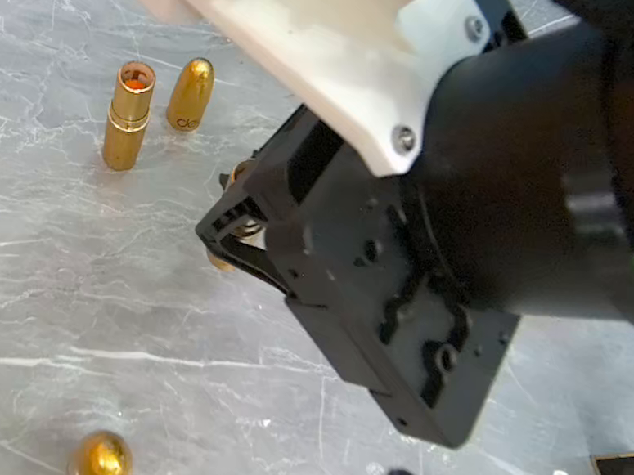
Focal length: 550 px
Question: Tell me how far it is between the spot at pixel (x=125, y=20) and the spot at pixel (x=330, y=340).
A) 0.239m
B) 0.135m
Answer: A)

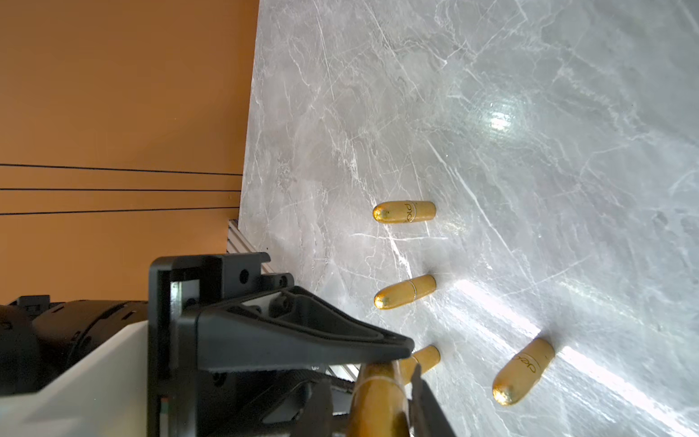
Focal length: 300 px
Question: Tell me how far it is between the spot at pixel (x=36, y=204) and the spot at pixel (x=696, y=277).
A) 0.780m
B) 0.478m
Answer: A)

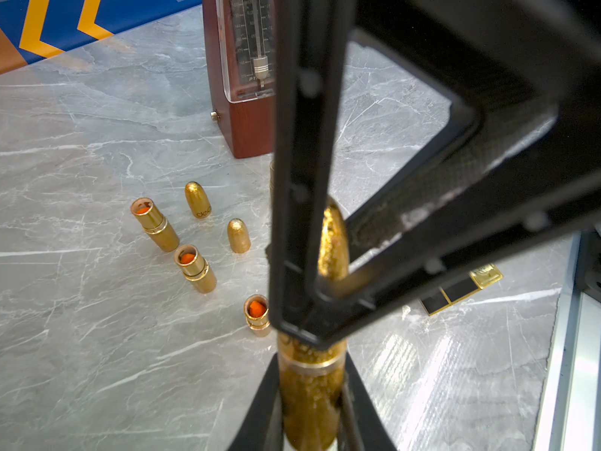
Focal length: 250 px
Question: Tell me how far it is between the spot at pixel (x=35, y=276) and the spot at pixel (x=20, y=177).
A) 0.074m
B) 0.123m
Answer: B)

